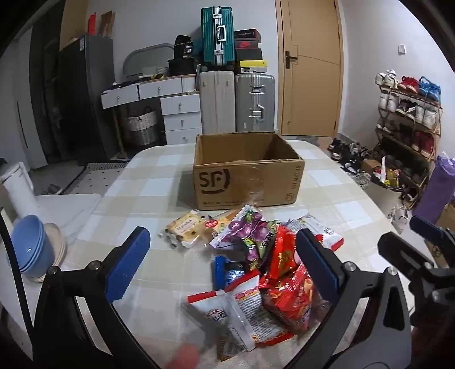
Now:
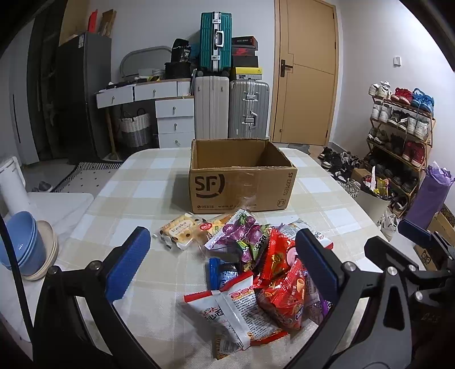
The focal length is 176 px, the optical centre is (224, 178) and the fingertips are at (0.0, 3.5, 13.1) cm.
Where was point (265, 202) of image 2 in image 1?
[272, 196]
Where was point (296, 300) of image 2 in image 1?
[303, 302]
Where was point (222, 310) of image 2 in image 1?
[225, 311]
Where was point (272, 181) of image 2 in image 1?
[279, 175]
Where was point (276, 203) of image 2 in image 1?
[284, 198]
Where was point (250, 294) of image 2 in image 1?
[255, 295]
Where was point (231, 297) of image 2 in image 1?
[235, 298]
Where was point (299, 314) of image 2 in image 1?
[306, 315]
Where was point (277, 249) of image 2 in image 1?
[284, 247]
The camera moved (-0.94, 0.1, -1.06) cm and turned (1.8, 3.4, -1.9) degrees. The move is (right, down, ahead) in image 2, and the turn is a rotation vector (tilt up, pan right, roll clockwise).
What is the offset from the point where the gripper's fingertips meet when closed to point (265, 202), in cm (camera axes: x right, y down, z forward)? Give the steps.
In image 1: (272, 196)
Lens distortion: small
Without the rotation = (272, 196) rotated by (-1.8, -3.4, 1.9) degrees = (260, 203)
Shift in x = 260 − 265 = -5 px, too small to triangulate
Depth ≈ 34.7 cm
Right of the camera ≈ 8.2 cm
Down from the camera ≈ 4.9 cm
Offset = (right, down, depth) − fingertips = (8.2, 4.9, 34.7) − (0.0, 3.5, 13.1) = (8.2, 1.4, 21.6) cm
Is that point where the fingertips would close? no
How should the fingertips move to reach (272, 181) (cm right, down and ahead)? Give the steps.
In image 1: (279, 175)
Lens distortion: small
Without the rotation = (279, 175) rotated by (-1.8, -3.4, 1.9) degrees = (268, 182)
Shift in x = 268 − 272 = -4 px, too small to triangulate
Depth ≈ 32.5 cm
Right of the camera ≈ 9.1 cm
Down from the camera ≈ 0.7 cm
Offset = (right, down, depth) − fingertips = (9.1, 0.7, 32.5) − (0.0, 3.5, 13.1) = (9.1, -2.8, 19.4) cm
Is that point where the fingertips would close? no
